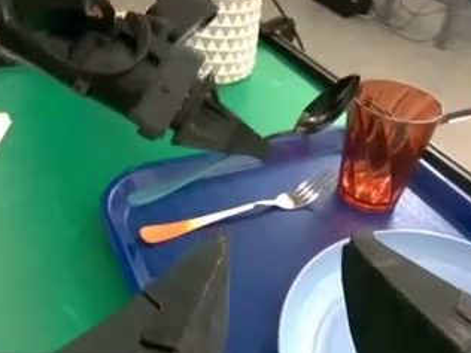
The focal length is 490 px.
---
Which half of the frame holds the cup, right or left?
right
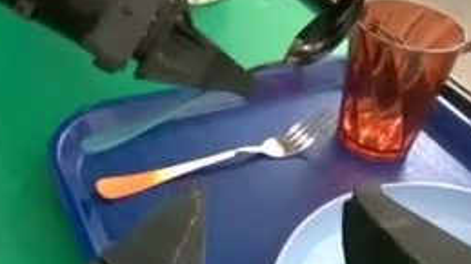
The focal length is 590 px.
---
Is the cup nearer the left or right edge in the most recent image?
right
